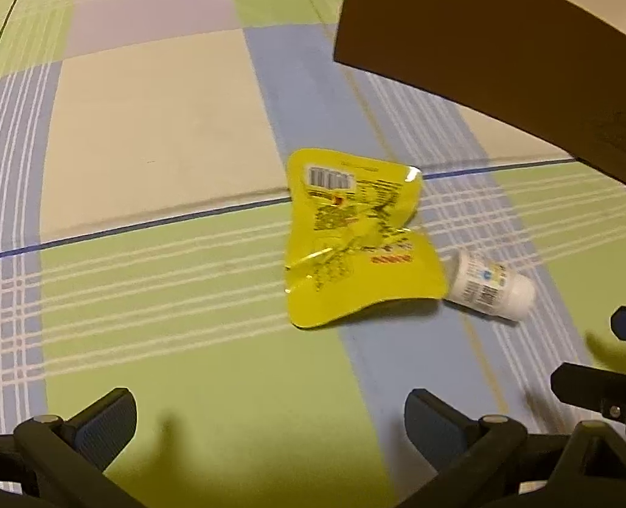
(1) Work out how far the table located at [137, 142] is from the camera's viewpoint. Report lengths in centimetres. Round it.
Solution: 26
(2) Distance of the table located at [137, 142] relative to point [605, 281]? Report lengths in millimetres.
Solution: 322
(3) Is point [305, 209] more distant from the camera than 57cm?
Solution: No
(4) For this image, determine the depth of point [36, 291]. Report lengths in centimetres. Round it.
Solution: 21
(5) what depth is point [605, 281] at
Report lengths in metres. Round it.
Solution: 0.27
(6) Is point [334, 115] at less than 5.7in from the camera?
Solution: No
